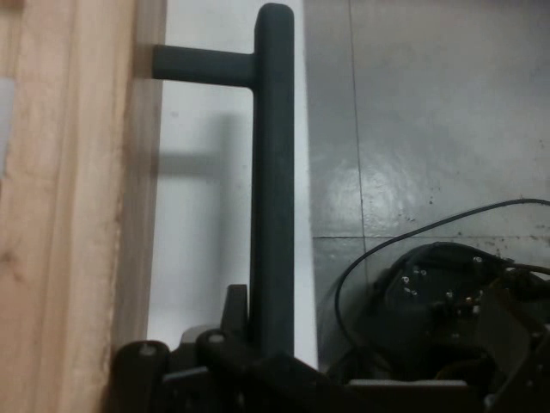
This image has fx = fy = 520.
Prompt: What's the length of the vector from point (410, 36) to point (321, 148)?
A. 14 cm
B. 28 cm
C. 20 cm
D. 10 cm
Response: B

Prompt: Judging from the image, how far is point (453, 102) from point (204, 37)?
A. 126 cm
B. 75 cm
Response: B

Prompt: Which object, point (453, 102) or point (178, 249), has more distance to the camera?
A. point (178, 249)
B. point (453, 102)
Response: B

